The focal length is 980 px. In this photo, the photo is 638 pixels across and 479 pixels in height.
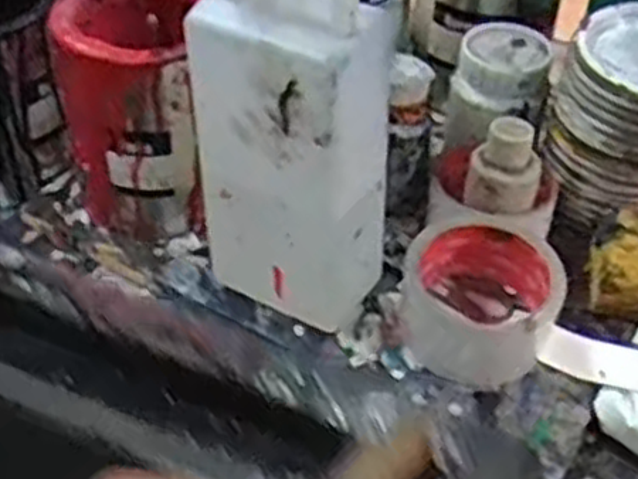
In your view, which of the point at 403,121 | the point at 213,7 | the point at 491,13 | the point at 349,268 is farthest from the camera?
the point at 491,13

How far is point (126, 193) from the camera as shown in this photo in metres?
0.640

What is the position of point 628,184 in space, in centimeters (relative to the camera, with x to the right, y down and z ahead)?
(19.6, -3.5, 62.8)

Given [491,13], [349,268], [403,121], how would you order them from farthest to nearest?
1. [491,13]
2. [403,121]
3. [349,268]

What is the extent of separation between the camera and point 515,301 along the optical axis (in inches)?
24.51

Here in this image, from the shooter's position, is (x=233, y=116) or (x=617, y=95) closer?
(x=233, y=116)

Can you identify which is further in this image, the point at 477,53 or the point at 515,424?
the point at 477,53

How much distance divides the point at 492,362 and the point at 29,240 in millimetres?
337

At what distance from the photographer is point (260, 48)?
0.493 m

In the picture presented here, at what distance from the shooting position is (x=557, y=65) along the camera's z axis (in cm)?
62.8

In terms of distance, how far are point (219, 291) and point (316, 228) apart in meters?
0.106

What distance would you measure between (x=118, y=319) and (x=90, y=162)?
0.187 meters

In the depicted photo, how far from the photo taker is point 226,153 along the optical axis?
0.549 metres

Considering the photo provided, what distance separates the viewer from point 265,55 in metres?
0.493

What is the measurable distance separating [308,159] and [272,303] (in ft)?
0.408

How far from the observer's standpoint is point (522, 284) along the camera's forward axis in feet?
1.982

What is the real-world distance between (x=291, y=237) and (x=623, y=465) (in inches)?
8.84

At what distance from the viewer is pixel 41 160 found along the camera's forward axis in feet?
2.274

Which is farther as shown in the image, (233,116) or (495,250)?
(495,250)

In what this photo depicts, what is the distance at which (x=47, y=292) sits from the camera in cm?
51.2

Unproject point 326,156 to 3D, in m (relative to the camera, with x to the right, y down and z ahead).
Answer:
(0.004, -0.043, 0.509)

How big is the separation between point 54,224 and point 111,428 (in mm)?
238

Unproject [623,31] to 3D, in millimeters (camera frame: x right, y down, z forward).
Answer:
(196, -134, 637)
